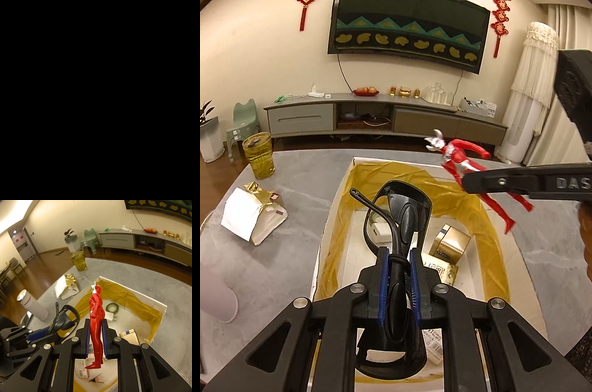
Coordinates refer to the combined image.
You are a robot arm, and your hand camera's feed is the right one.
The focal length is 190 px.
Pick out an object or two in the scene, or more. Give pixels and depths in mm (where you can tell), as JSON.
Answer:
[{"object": "gold carton", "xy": [449, 244], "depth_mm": 275}, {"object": "grey tabletop", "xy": [293, 187], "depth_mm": 408}, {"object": "torn gold-and-white package", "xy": [250, 211], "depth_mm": 258}, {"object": "yellow glass jar", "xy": [258, 155]}, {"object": "open box", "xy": [332, 223], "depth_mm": 209}]

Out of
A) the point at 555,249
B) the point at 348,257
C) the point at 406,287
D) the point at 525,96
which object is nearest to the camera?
the point at 406,287

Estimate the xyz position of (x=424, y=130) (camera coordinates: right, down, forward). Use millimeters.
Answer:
(244, -569, 1523)

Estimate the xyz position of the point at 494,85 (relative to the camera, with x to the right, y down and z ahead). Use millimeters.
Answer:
(1096, -1257, 1592)

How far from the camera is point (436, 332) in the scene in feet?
0.595

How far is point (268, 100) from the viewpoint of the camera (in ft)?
4.438

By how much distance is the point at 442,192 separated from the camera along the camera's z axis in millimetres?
342

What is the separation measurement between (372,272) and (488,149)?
2.193 meters

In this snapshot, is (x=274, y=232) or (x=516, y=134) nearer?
(x=274, y=232)

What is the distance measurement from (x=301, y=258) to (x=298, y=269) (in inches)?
0.84

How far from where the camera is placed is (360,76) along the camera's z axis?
144.3cm

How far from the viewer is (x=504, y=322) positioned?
4.9 centimetres

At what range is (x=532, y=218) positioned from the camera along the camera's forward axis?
426 mm

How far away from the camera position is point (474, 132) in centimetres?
158.1

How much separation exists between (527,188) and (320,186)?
0.423 m

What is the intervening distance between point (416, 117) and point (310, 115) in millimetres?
879

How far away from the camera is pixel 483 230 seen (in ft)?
0.897

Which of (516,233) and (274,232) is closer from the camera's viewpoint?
(274,232)
